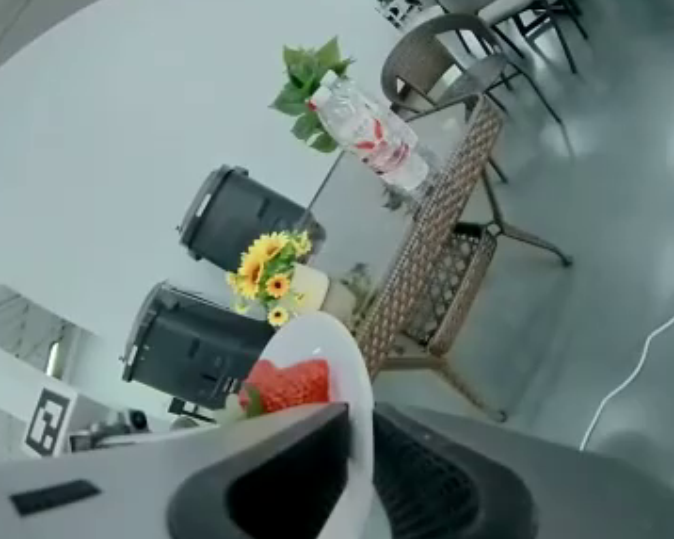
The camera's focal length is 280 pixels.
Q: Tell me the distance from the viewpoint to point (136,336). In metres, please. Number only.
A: 1.39
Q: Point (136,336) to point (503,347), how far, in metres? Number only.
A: 1.75
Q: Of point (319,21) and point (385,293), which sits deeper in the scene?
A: point (319,21)
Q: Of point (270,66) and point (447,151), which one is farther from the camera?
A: point (270,66)
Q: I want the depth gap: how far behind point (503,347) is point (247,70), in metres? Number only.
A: 1.20
